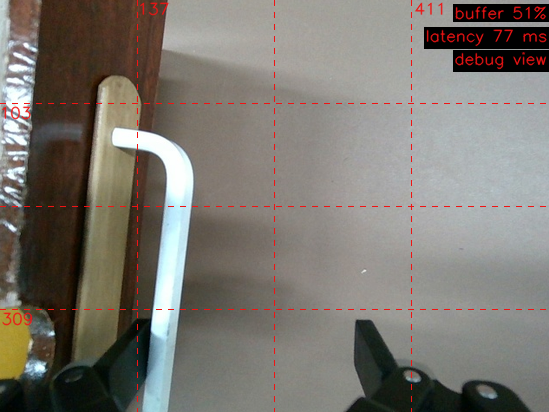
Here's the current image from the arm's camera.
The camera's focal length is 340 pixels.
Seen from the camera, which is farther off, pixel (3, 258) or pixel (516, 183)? Of pixel (3, 258) and pixel (516, 183), the more remote from the camera is pixel (516, 183).
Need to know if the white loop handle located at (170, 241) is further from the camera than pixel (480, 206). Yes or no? no
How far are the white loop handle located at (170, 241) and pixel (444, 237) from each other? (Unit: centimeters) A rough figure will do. The straight-line distance between the white loop handle located at (170, 241) and pixel (444, 237) is 22cm.
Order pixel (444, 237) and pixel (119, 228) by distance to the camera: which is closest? Checking pixel (444, 237) against pixel (119, 228), the one with less depth is pixel (119, 228).
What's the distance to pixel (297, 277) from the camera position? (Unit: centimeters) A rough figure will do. The depth of pixel (297, 277) is 28cm.
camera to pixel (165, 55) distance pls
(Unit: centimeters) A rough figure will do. The camera is separated from pixel (165, 55) by 29cm.
